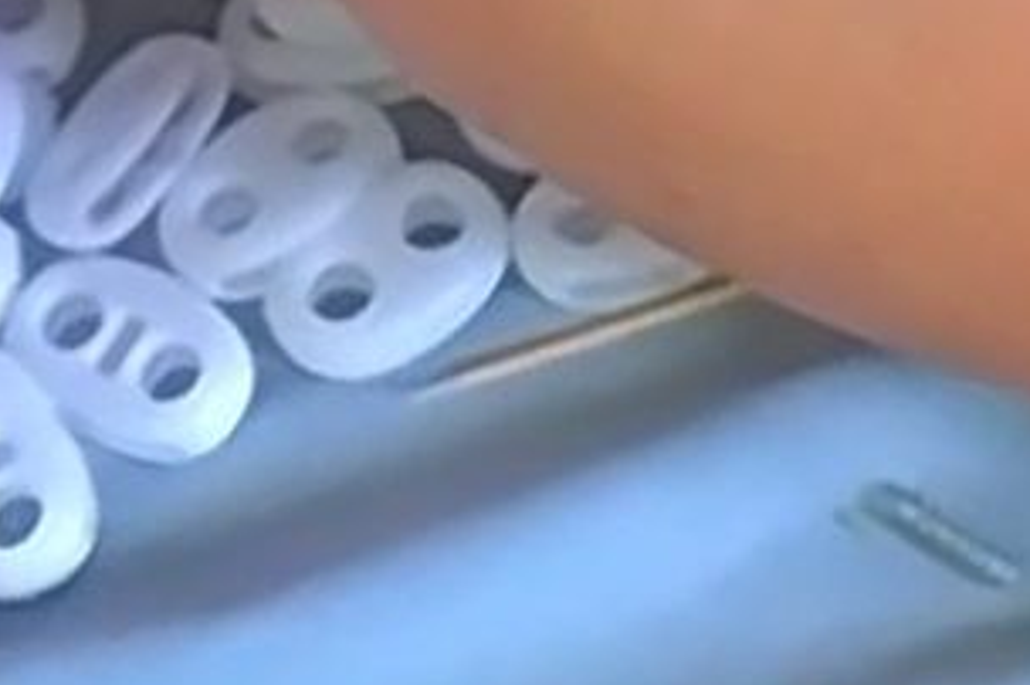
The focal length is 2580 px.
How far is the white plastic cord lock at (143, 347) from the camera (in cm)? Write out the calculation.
Edges: (26, 284), (237, 426)
Physical size: about 2.2 cm
Size in pixels = sqrt((237 - 26)^2 + (426 - 284)^2) = 254 px
Distance = focal length * physical size / size in pixels = 2580 * 2.2 / 254 = 22.3 cm
